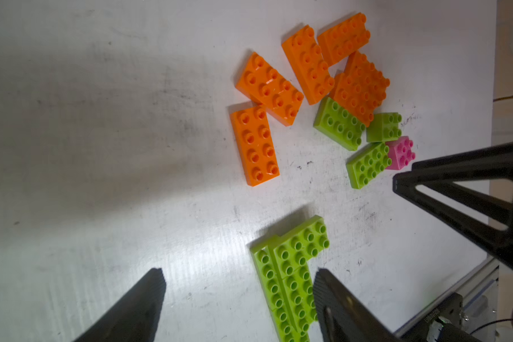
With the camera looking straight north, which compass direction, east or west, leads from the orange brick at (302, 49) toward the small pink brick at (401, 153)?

East.

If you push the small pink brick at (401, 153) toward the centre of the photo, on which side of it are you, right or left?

Right.

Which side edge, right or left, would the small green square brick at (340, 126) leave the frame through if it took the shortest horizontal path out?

Right.

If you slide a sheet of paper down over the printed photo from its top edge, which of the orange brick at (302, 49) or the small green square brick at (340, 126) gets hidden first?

The orange brick.

